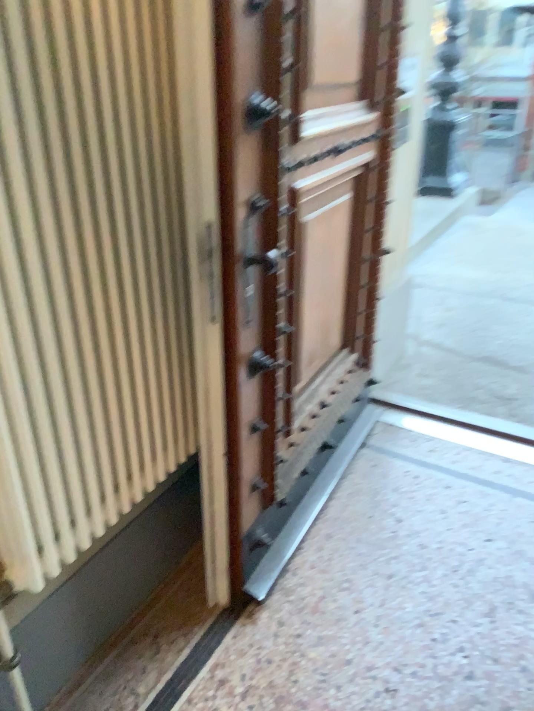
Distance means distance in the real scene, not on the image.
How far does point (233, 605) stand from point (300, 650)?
0.78ft

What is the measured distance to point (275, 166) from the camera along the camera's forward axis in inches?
50.7

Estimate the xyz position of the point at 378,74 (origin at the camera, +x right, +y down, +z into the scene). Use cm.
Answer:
(45, -109, 236)

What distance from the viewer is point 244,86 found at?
1.14 meters

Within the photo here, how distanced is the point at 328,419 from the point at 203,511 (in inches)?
33.7

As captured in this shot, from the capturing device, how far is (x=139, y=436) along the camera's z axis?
1498 mm

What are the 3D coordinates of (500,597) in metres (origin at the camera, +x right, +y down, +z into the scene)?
(0.71, 0.76, 1.79)

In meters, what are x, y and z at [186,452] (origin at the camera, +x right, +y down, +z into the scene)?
(-0.24, 0.31, 1.76)

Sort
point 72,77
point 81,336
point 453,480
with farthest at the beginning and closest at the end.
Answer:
point 453,480
point 81,336
point 72,77

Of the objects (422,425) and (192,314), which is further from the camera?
(422,425)

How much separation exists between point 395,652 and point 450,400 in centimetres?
150

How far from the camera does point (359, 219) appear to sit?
93.4 inches

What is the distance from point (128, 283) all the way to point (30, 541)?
1.90ft

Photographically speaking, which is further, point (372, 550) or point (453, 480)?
point (453, 480)

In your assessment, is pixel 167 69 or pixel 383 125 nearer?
pixel 167 69

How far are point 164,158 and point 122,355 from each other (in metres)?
0.46

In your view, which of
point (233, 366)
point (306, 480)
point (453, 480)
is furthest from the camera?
point (453, 480)

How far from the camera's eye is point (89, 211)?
1.15m

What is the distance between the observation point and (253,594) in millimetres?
1746

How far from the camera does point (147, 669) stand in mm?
1555

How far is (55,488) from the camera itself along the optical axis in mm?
1246

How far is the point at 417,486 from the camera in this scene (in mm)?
2270

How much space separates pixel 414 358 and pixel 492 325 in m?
0.74
